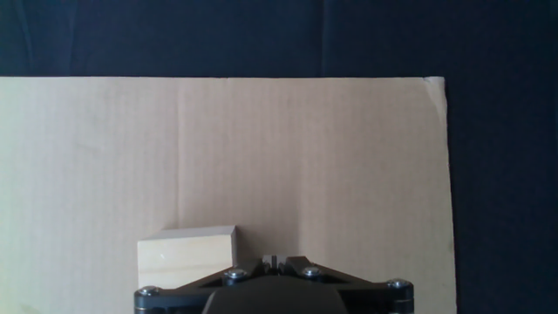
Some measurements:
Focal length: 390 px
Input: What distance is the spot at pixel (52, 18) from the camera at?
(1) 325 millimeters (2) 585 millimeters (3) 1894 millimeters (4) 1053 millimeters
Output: 1
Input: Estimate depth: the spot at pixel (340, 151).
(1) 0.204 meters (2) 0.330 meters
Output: 2
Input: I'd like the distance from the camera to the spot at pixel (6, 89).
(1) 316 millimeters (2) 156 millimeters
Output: 1
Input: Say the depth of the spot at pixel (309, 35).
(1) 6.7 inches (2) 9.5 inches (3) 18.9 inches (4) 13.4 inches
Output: 4
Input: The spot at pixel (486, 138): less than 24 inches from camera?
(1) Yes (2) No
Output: 1
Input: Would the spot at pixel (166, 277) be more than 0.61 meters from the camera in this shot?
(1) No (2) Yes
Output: 1
